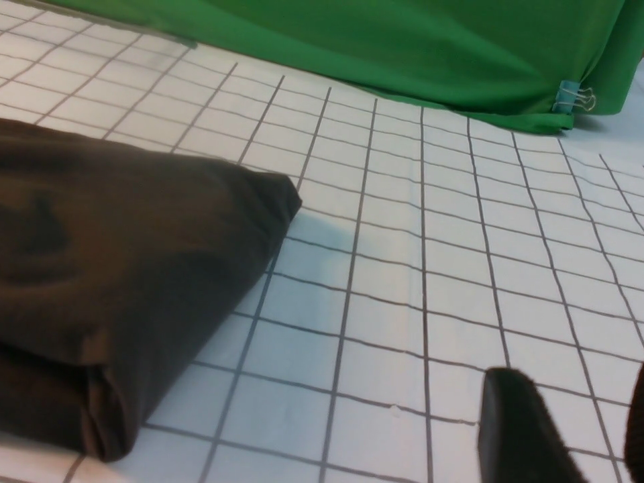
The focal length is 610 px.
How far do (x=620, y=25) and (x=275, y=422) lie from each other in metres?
0.552

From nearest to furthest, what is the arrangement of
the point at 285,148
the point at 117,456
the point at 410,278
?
the point at 117,456
the point at 410,278
the point at 285,148

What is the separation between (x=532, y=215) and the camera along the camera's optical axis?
510 mm

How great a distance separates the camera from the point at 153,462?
0.254 m

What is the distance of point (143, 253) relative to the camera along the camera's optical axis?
27.6 centimetres

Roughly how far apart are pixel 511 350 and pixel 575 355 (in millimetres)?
44

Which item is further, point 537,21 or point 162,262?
point 537,21

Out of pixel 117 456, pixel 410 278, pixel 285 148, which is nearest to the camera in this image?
pixel 117 456

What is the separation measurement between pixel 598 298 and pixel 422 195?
0.159 meters

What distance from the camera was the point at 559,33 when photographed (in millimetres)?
615

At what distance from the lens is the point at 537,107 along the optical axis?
660 millimetres

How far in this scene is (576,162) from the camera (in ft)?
2.050

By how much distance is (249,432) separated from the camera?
27.6cm

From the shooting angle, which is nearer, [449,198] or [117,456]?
[117,456]

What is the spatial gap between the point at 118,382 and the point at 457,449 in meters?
0.160

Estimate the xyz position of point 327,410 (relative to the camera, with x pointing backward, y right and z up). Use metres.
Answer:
(-0.294, 0.002, -0.082)

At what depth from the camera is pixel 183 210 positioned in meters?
0.316

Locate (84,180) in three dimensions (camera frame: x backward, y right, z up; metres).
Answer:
(-0.314, -0.118, 0.031)

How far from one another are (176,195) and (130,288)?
0.269 ft

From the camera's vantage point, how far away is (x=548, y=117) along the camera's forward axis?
2.155 ft

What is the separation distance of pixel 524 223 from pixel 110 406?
0.367m

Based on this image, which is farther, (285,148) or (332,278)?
(285,148)

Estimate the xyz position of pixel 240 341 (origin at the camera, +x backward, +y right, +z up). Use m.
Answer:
(-0.321, -0.043, -0.052)
